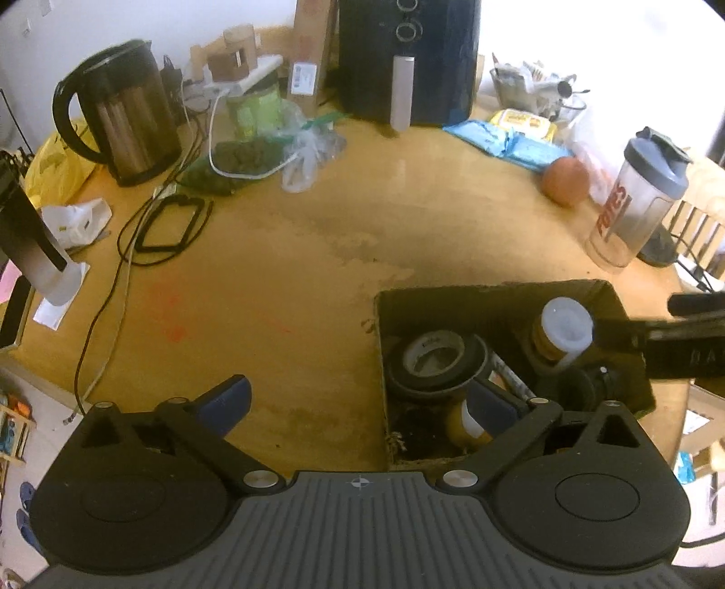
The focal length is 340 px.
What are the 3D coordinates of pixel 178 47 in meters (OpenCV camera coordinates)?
(-0.580, -0.816, 0.728)

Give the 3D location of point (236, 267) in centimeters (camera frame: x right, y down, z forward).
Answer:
(-14.2, -4.1, 37.2)

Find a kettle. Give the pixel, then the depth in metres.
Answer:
(132, 113), 0.413 metres

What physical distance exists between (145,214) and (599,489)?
0.57 meters

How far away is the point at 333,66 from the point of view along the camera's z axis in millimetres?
538

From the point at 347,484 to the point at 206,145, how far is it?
0.66 meters

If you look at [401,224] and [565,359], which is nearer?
[565,359]

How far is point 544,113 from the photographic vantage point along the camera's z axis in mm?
517

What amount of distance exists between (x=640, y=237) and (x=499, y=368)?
0.27 m

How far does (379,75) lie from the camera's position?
47.6 centimetres

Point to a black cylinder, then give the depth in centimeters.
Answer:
(589, 385), 22.0 centimeters

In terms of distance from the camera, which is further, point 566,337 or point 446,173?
point 446,173

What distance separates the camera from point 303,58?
453 mm

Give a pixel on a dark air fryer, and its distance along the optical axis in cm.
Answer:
(408, 59), 40.5 cm

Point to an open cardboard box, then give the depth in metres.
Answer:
(490, 290), 0.262 metres

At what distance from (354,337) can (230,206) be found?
266 millimetres

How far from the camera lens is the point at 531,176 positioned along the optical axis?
1.570ft

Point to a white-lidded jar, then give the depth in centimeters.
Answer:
[564,324], 25.0 centimeters

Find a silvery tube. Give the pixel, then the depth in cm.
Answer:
(512, 376), 24.9 cm

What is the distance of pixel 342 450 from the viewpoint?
261 mm

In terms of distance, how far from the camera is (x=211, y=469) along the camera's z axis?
0.07 meters

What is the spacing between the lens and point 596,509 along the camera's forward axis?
42 millimetres

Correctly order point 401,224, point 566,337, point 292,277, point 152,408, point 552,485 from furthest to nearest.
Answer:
point 401,224
point 292,277
point 152,408
point 566,337
point 552,485
